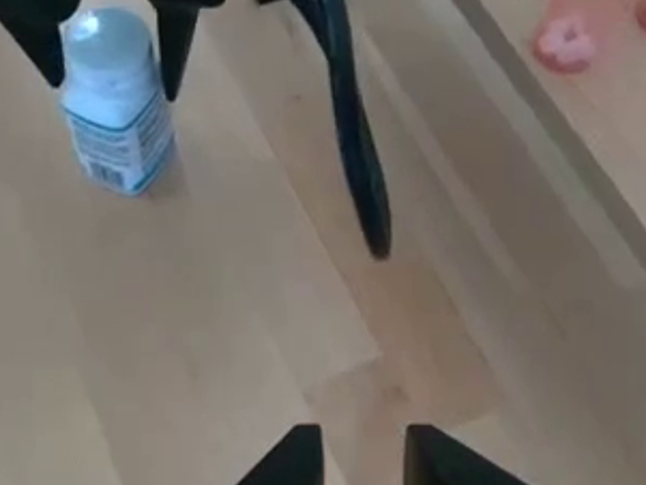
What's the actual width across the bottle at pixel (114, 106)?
4.7 centimetres
